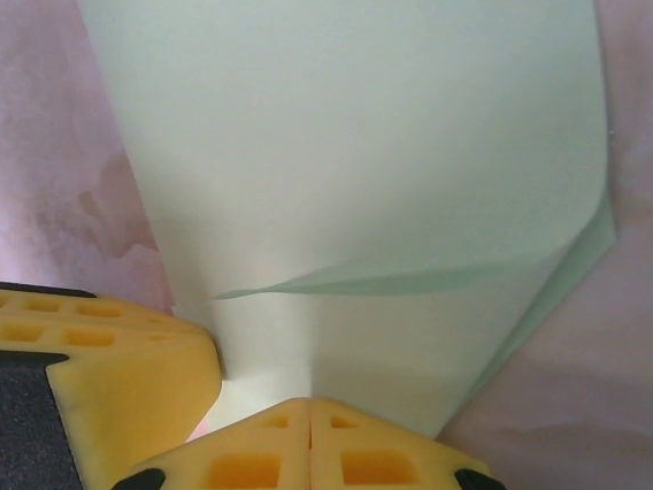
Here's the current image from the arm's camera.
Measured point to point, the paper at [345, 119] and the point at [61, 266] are 121 millimeters apart.
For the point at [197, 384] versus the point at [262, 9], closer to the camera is the point at [262, 9].
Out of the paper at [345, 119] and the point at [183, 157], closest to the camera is the paper at [345, 119].
